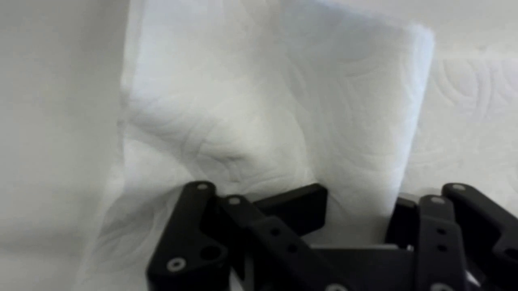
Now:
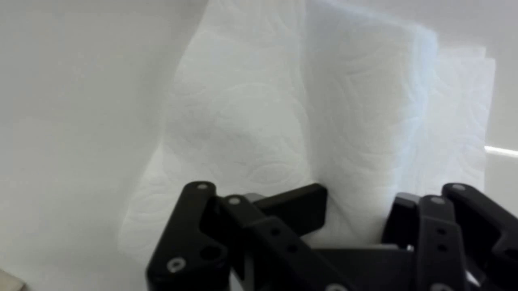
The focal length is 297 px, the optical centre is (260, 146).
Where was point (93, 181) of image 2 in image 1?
out of view
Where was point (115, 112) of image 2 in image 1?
out of view
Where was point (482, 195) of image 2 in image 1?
on the gripper
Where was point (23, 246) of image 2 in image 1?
out of view
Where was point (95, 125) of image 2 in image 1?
out of view
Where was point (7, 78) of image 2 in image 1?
out of view
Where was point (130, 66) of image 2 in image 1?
out of view
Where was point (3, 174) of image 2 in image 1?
out of view
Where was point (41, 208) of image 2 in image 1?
out of view
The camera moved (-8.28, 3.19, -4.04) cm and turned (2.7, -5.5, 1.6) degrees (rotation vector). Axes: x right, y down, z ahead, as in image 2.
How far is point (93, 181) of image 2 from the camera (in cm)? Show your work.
In image 1: out of view, so can't triangulate
Estimated depth ≈ 17.8 cm
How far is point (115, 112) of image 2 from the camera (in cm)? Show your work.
In image 1: out of view, so can't triangulate
Estimated depth ≈ 17.0 cm
